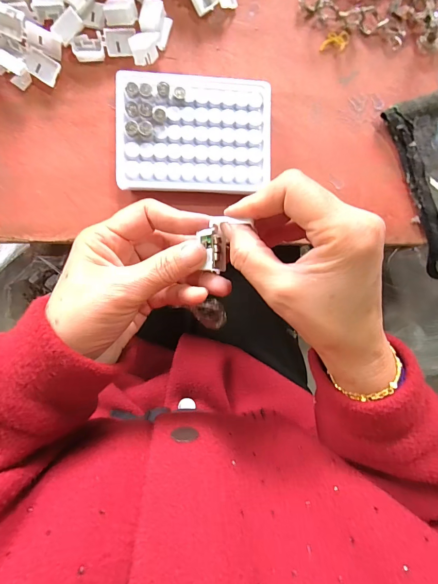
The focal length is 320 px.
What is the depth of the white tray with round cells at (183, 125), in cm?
28.2
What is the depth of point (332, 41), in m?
0.30
